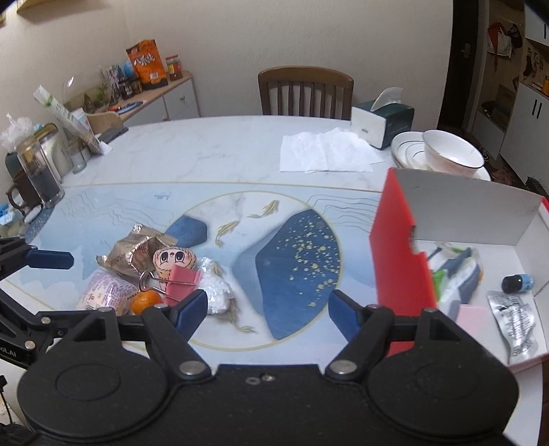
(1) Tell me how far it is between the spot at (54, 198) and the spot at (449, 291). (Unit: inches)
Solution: 29.4 in
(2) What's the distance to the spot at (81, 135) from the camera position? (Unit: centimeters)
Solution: 52.5 cm
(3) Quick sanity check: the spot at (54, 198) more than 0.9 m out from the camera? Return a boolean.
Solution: false
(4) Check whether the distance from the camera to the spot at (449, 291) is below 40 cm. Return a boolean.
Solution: true
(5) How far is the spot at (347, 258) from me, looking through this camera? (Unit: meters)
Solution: 0.301 m
